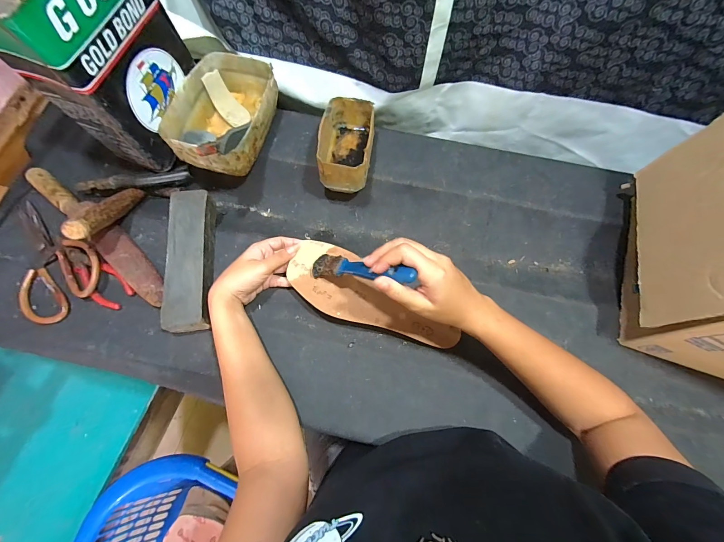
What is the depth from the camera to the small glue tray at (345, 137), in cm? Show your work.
Edge pixels: (349, 97), (340, 192)
True size across the view ≈ 14.4 cm
Size in the image = √((349 − 340)² + (192 − 97)²) = 95 px
Focal length ≈ 310 px
Distance from the camera = focal length × true size ÷ size in the image = 310 × 14.4 ÷ 95 = 47.0 cm
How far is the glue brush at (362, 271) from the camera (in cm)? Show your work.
Edge pixels: (312, 265), (417, 275)
True size across the view ≈ 11.7 cm
Size in the image = √((417 − 312)² + (275 − 265)²) = 105 px
Distance from the camera = focal length × true size ÷ size in the image = 310 × 11.7 ÷ 105 = 34.5 cm
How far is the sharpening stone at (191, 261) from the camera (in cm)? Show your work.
Edge pixels: (194, 190), (183, 332)
True size across the view ≈ 19.4 cm
Size in the image = √((194 − 183)² + (332 − 190)²) = 142 px
Distance from the camera = focal length × true size ÷ size in the image = 310 × 19.4 ÷ 142 = 42.4 cm
